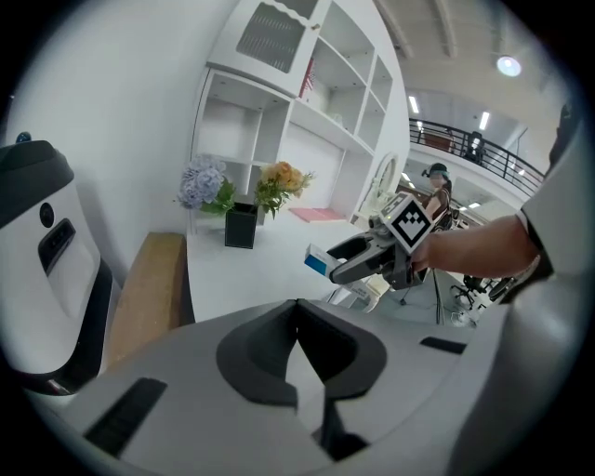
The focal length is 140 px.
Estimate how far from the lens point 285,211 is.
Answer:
~858 mm.
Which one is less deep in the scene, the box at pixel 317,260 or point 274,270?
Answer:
The box at pixel 317,260.
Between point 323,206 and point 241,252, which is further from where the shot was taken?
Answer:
Point 323,206.
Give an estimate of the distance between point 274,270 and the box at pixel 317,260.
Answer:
~185 mm.
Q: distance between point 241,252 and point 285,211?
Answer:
~501 mm.
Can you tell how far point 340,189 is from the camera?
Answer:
~1049 mm.
